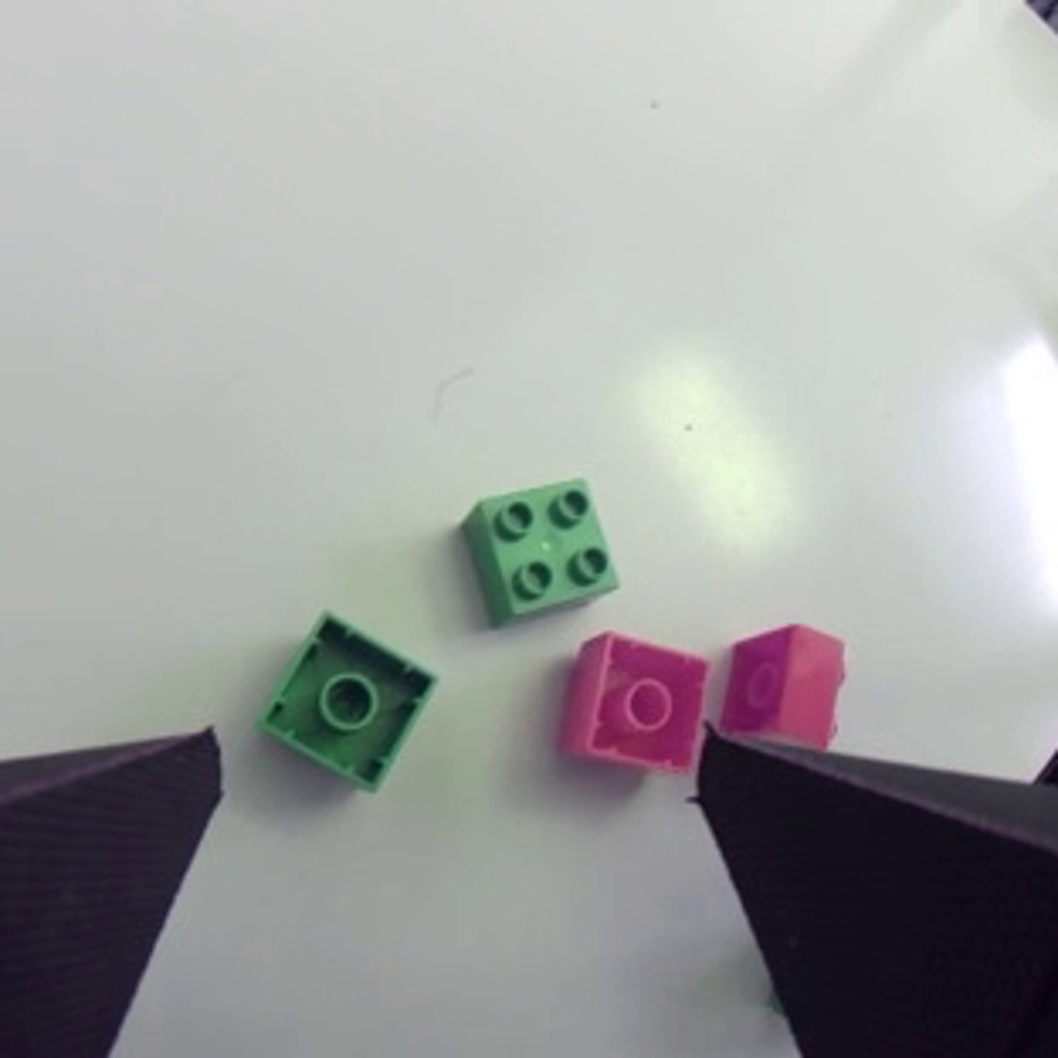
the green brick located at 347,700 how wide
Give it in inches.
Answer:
1.3 inches.
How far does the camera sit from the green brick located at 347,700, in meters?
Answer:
0.179 meters.
